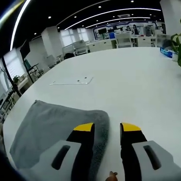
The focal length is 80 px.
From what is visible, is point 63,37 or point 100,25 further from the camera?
point 100,25

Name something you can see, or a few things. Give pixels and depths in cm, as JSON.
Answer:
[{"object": "broad white counter", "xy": [142, 75], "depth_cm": 23.4}]

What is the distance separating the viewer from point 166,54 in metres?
0.292

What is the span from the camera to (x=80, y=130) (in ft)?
0.278

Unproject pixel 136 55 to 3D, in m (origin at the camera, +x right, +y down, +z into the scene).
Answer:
(0.275, -0.214, 0.396)

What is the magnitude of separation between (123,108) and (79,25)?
706.8cm

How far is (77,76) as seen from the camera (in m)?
0.390

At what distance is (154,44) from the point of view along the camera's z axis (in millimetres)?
1442

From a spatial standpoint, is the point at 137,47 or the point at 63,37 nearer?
the point at 137,47

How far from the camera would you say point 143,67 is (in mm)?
270

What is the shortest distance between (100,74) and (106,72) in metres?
0.028

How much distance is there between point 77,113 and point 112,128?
9.9cm

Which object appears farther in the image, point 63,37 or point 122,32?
point 63,37

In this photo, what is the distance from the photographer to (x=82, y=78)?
0.355 meters

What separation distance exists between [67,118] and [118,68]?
0.284m

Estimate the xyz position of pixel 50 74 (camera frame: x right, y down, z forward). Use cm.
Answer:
(-37.1, -14.0, 66.0)

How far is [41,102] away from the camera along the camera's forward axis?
1.033 ft

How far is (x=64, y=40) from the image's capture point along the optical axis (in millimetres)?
4474
